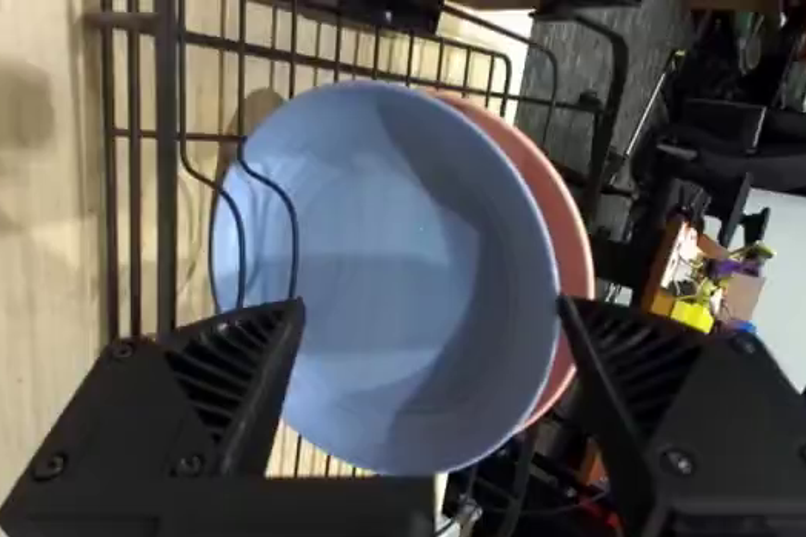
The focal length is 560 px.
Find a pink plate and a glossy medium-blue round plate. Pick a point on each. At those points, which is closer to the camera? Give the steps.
Pink plate: at (565, 225), depth ≈ 23.5 cm
Glossy medium-blue round plate: at (414, 337), depth ≈ 26.7 cm
Depths: 23.5 < 26.7
Closer to the camera: pink plate
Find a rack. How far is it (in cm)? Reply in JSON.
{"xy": [193, 53], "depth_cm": 24.8}
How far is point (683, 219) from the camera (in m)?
1.461
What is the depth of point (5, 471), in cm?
24.3
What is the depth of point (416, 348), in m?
0.268
